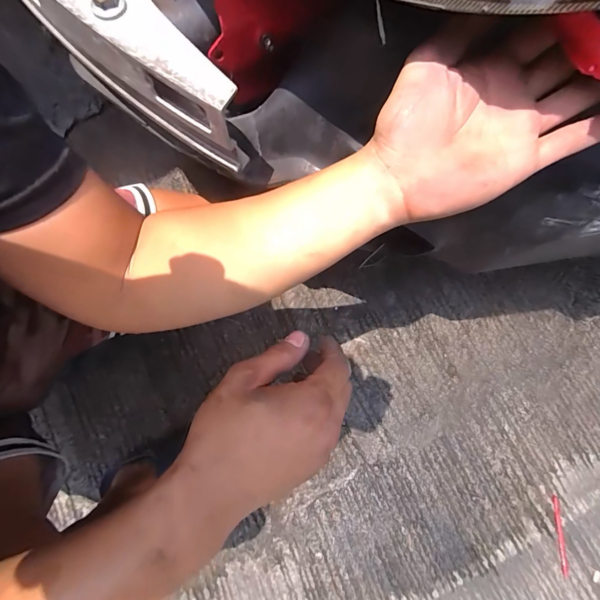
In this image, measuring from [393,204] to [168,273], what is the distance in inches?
6.90

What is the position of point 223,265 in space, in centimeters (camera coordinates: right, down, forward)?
(-5.8, -2.6, 27.2)

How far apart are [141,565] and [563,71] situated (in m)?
0.374

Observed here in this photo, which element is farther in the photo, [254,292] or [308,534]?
[308,534]

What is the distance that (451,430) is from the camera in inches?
26.32

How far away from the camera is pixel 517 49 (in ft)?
0.731

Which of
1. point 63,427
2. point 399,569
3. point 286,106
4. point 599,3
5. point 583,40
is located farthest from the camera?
point 63,427

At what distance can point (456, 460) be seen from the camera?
65.5 cm

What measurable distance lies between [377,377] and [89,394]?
22.14 inches

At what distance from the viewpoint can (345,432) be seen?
674 millimetres

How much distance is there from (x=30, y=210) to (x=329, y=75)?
26.6 cm

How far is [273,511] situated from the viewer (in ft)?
2.114

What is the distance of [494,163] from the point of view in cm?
22.7

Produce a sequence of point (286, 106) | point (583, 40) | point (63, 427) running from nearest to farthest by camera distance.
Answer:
point (583, 40)
point (286, 106)
point (63, 427)

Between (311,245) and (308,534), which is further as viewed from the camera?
(308,534)

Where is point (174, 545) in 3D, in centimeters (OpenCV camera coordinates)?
(-6.6, 12.8, 18.7)

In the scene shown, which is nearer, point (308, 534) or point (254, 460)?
point (254, 460)

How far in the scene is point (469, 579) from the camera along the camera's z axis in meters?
0.607

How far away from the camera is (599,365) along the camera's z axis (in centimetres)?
69.3

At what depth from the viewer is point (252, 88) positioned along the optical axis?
37.4 centimetres

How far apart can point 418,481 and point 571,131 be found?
61.0 centimetres

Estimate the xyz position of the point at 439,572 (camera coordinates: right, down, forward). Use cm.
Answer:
(23.8, 46.7, 61.1)

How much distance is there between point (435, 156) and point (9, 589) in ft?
1.061
